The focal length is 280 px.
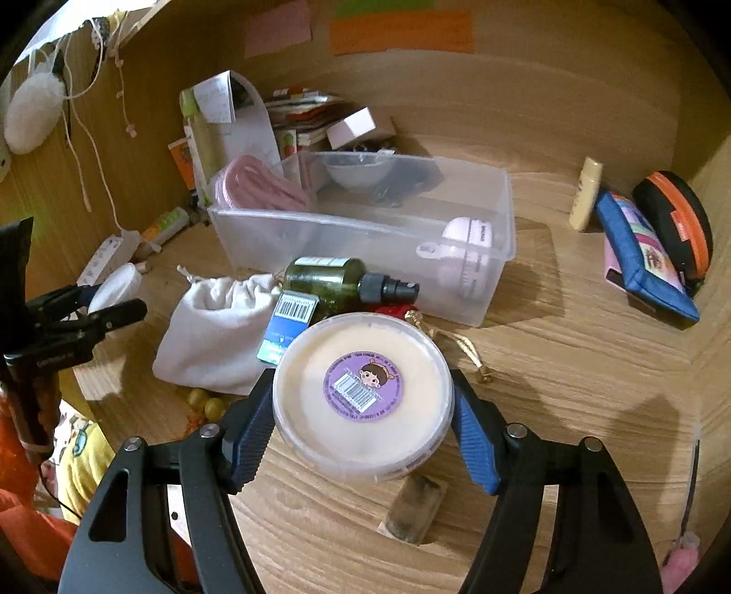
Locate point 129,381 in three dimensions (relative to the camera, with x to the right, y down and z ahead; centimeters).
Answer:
(-21.5, 7.2, 18.8)

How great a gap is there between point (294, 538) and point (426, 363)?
12.2 centimetres

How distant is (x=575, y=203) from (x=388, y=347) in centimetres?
35.1

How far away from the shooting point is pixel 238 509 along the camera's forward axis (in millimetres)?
122

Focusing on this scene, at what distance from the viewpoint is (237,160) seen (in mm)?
225

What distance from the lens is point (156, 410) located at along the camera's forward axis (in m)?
0.170

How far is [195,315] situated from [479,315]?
0.658ft

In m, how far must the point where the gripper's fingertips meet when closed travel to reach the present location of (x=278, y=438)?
0.076

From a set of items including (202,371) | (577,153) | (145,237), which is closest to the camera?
(202,371)

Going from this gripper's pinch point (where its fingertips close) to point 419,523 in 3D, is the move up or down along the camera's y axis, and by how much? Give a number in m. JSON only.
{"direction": "down", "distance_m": 0.073}

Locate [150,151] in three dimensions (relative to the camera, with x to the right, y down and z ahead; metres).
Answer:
(-0.355, -0.256, 0.322)

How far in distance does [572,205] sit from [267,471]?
1.528 ft

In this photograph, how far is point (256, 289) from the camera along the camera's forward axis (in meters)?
0.197

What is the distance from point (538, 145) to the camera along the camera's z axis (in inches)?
11.03

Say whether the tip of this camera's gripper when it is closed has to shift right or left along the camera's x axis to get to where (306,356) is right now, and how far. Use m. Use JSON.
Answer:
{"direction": "left", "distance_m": 0.023}

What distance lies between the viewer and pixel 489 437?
0.224 feet

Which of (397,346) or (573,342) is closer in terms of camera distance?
(397,346)

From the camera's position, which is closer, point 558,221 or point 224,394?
point 224,394

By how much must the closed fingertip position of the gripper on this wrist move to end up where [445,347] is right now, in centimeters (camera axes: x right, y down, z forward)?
(5.9, -0.5, 6.5)

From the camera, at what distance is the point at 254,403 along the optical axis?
0.283 ft

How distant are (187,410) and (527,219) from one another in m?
0.418

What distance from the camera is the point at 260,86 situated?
0.371 metres

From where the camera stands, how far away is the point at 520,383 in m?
0.166

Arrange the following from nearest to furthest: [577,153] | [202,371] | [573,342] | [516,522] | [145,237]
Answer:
1. [516,522]
2. [202,371]
3. [573,342]
4. [577,153]
5. [145,237]

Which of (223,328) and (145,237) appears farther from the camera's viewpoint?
(145,237)

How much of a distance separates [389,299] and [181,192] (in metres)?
0.467

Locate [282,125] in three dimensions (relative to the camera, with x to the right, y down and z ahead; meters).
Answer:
(-0.106, -0.237, 0.312)
